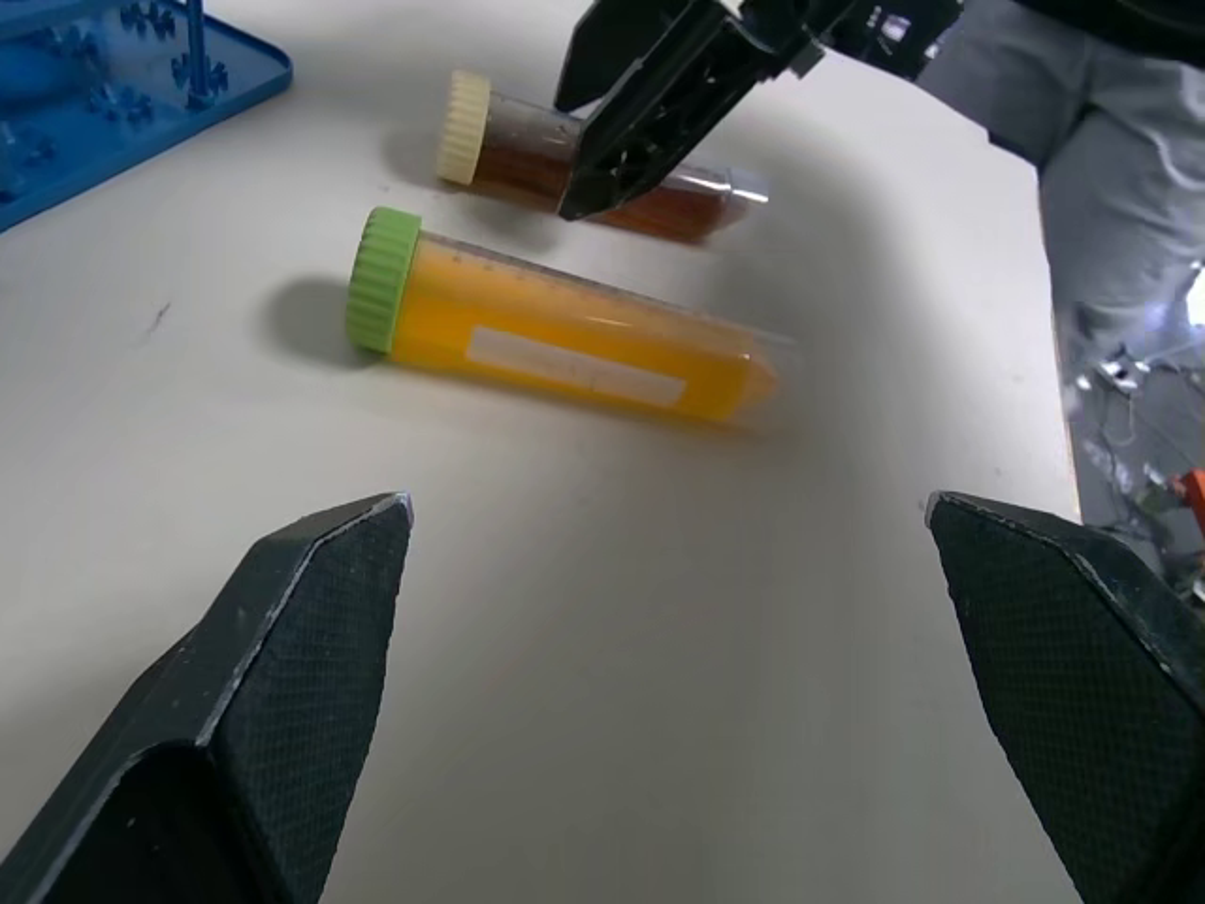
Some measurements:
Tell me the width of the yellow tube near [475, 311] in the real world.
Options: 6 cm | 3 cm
3 cm
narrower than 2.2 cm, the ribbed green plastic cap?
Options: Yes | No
Yes
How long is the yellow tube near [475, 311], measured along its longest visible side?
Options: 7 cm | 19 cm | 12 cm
12 cm
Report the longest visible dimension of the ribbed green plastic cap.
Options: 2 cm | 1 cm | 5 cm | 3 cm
3 cm
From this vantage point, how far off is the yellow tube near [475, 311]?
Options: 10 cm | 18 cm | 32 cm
18 cm
